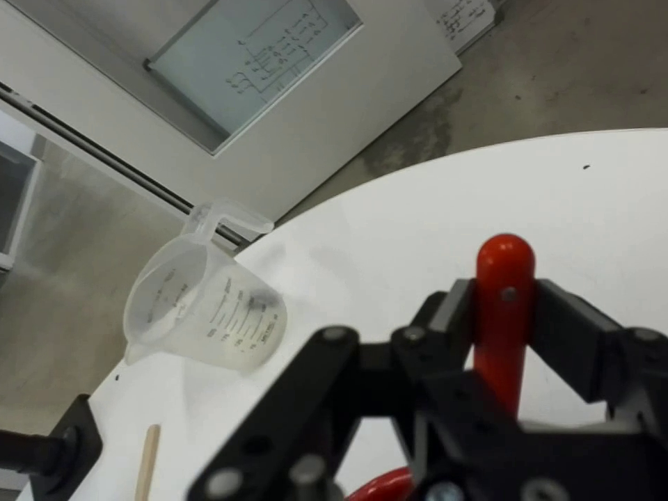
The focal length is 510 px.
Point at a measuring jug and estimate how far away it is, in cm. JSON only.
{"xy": [231, 313], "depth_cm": 34.5}
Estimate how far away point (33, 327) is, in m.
2.458
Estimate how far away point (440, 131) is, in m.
1.541
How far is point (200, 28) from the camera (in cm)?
137.7
